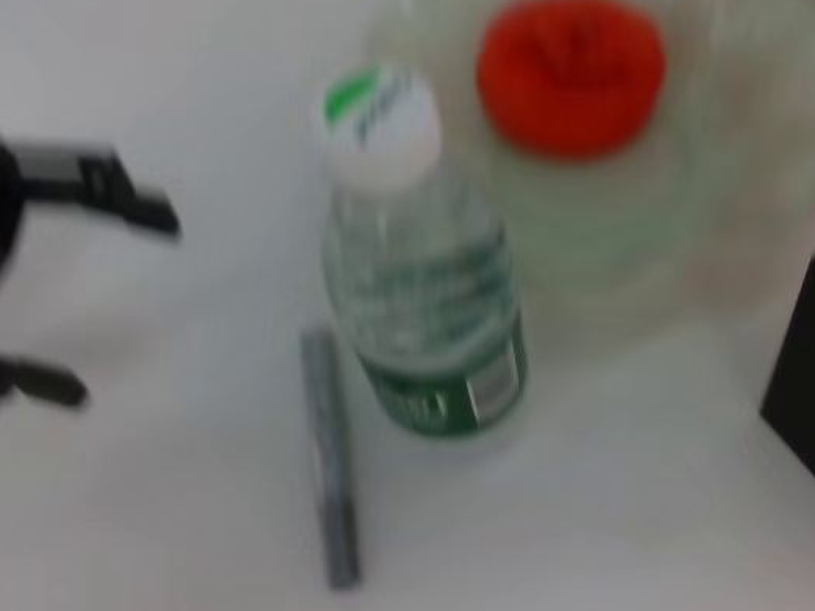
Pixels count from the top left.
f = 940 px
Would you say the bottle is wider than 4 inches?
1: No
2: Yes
1

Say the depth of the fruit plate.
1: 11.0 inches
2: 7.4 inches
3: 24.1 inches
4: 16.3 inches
4

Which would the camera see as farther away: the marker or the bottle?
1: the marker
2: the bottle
1

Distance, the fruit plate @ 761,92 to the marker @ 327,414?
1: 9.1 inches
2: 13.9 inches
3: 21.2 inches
1

